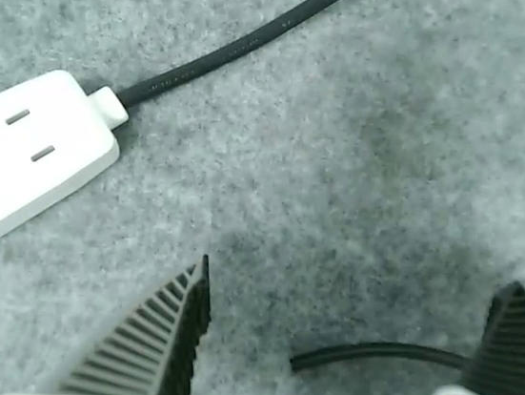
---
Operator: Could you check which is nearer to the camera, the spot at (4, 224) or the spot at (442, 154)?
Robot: spot at (4, 224)
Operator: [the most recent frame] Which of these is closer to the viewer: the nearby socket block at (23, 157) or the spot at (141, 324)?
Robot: spot at (141, 324)
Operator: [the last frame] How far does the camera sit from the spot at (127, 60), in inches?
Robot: 5
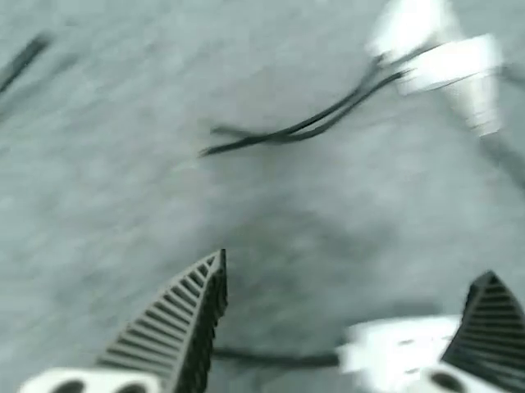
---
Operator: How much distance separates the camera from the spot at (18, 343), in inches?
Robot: 6
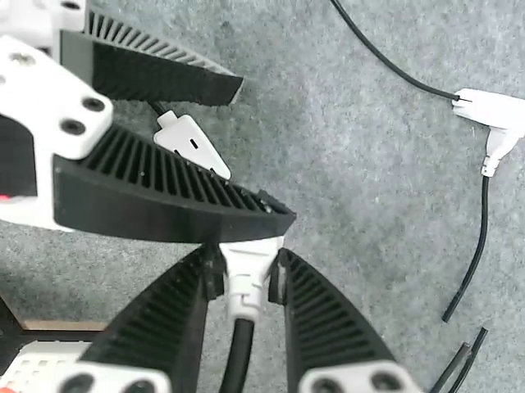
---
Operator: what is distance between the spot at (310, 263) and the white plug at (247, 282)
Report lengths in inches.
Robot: 7
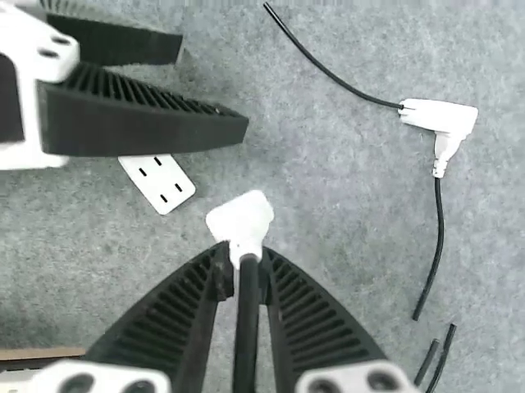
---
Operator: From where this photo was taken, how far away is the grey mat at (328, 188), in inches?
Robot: 12
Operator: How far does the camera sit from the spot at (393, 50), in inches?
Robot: 12
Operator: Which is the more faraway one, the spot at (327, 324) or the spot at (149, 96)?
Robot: spot at (149, 96)
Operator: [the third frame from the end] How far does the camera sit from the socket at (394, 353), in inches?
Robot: 6
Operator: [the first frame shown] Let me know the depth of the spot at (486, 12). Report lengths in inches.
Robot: 6
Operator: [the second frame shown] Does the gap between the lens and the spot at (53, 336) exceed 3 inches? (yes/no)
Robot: yes
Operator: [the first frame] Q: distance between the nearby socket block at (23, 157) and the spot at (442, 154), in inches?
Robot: 5
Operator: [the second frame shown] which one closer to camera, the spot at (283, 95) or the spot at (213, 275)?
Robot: spot at (213, 275)
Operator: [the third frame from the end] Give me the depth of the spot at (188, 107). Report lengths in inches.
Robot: 8
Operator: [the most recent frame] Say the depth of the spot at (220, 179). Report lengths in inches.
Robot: 11
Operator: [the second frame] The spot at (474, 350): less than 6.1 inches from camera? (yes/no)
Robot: yes
